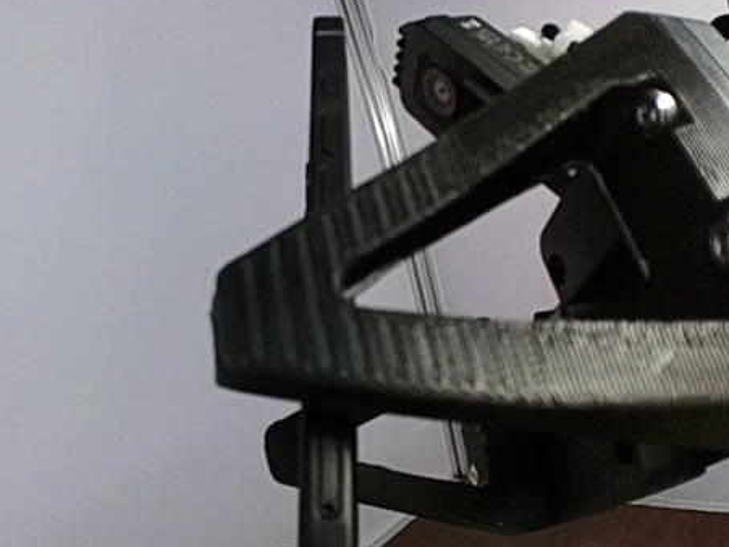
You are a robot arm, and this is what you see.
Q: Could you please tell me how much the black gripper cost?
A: Sorry, the photo can't show that.
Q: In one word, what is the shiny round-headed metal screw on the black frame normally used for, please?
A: Fastening
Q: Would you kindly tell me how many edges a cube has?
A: Twelve edges
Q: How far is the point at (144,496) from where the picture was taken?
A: 0.543 m
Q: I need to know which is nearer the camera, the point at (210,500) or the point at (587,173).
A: The point at (587,173)
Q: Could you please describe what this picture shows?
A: A black, ridged robot gripper is seen close up with a slim dark object that looks like a phone seen edge-on, with a clear rod and a small camera-like module behind it and a plain pale wall in the background.
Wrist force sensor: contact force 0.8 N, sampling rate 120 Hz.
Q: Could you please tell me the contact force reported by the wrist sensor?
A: The reported contact force is 0.8 N.
